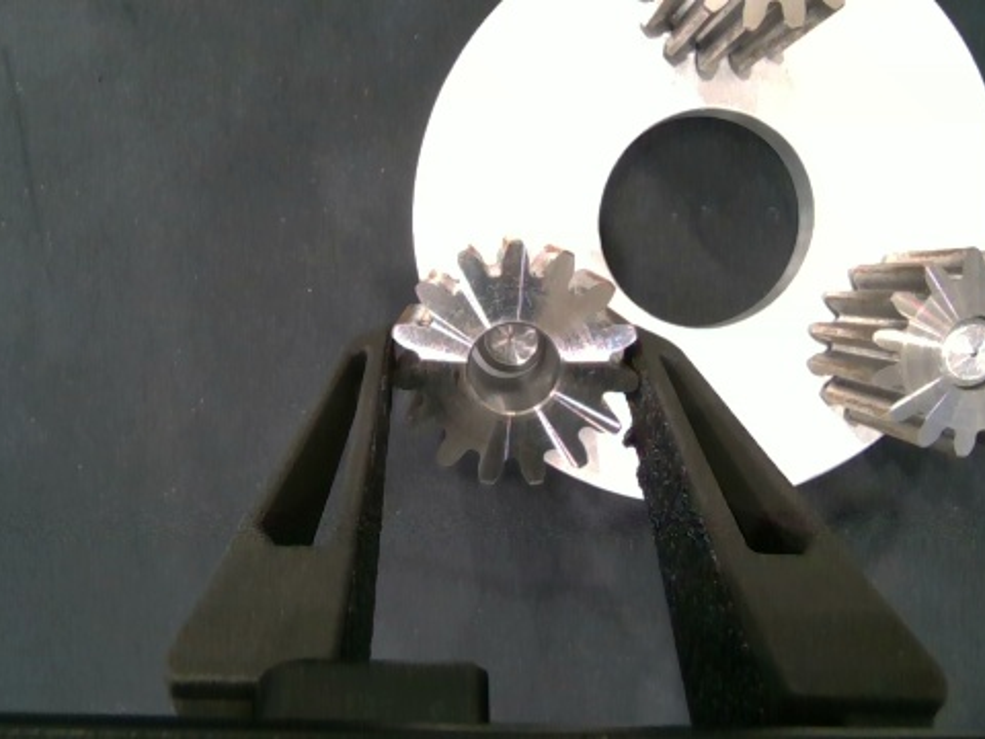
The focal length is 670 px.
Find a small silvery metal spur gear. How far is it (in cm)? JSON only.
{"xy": [514, 335], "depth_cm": 11.4}
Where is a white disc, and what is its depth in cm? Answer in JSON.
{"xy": [869, 109], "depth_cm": 15.2}
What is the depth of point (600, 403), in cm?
11.5
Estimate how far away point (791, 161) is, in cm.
15.7
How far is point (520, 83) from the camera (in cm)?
15.1
